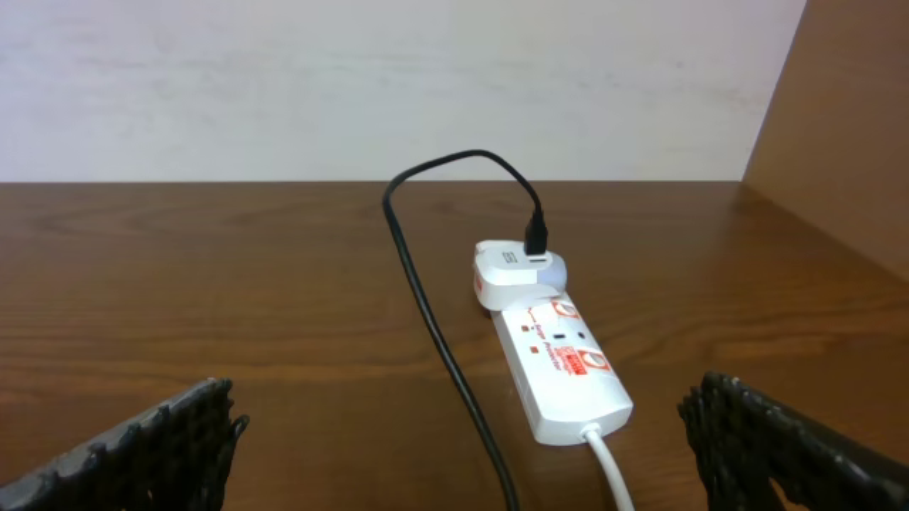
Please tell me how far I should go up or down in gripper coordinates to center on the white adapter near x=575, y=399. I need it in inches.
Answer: down: 5.0
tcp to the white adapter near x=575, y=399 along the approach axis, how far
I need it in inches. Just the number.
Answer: 5.8
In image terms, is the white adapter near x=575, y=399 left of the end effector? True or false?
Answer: False.
